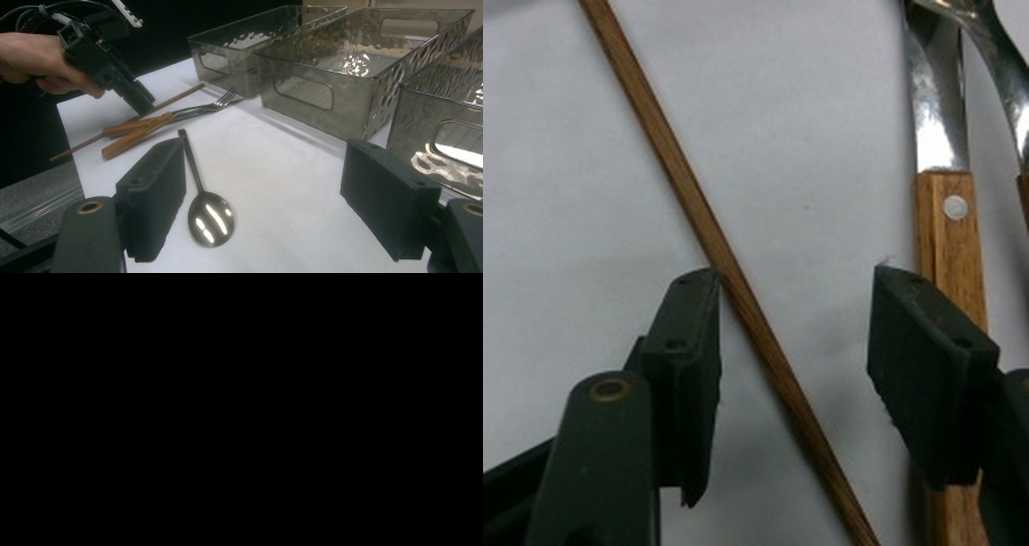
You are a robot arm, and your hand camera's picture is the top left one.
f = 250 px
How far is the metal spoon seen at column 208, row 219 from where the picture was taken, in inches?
8.3 inches.
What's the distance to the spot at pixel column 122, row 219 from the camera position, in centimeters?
6.2 centimeters, roughly.
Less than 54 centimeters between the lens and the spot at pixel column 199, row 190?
Yes.
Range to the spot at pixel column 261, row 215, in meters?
Roughly 0.207 meters from the viewpoint.
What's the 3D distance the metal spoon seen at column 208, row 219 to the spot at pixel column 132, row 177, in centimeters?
~15.4 centimeters
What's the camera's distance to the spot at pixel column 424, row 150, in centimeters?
Roughly 19.9 centimeters from the viewpoint.
